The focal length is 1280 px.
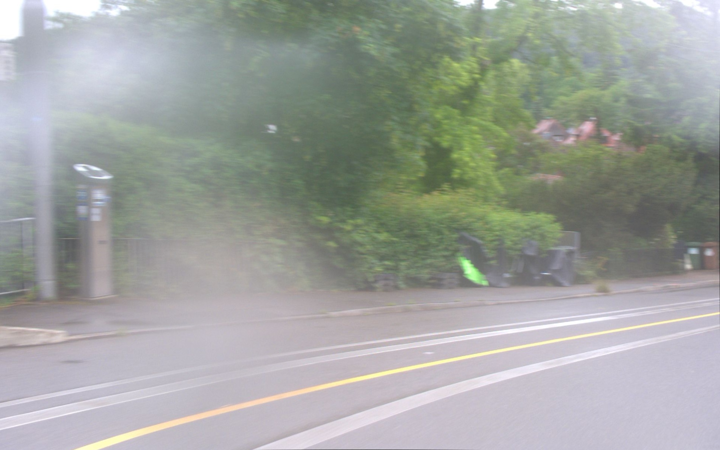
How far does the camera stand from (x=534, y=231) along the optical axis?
3113 centimetres

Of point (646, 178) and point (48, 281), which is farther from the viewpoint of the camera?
point (646, 178)

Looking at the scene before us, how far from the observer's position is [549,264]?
31.1m

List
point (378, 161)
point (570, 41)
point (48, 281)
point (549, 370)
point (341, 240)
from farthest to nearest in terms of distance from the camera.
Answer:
point (570, 41) > point (378, 161) > point (341, 240) > point (48, 281) > point (549, 370)

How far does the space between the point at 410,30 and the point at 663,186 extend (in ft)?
64.2

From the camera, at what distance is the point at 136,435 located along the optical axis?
8.20 meters

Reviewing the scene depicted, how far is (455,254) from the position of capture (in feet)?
90.0

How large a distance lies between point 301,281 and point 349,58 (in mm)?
3856

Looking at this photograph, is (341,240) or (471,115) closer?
(341,240)

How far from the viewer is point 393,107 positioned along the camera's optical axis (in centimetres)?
2277

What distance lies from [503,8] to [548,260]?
10.4 metres

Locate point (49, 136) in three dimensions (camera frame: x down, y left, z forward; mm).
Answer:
(-1065, 3947, 16472)

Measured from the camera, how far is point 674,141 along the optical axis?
48.4m

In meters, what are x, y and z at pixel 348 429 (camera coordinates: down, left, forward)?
(1.42, 0.06, 8.75)

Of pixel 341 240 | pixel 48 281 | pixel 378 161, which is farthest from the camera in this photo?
pixel 378 161

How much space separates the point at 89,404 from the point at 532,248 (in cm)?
2240

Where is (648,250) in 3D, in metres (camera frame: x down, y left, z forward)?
(0.95, -9.29, 41.01)

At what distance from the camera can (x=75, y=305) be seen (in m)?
16.4

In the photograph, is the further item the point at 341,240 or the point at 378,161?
the point at 378,161

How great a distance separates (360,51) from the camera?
21360mm

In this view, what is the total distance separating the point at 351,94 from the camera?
22144mm

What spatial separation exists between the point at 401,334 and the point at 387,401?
5511 mm

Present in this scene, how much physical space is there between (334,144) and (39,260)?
7.23 metres
